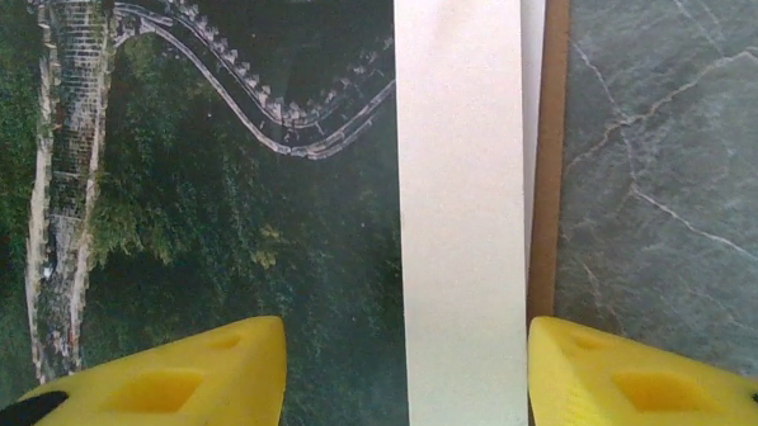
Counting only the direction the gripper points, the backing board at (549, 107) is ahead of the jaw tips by two centimetres.
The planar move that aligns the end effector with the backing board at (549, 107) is three centimetres right and four centimetres up.
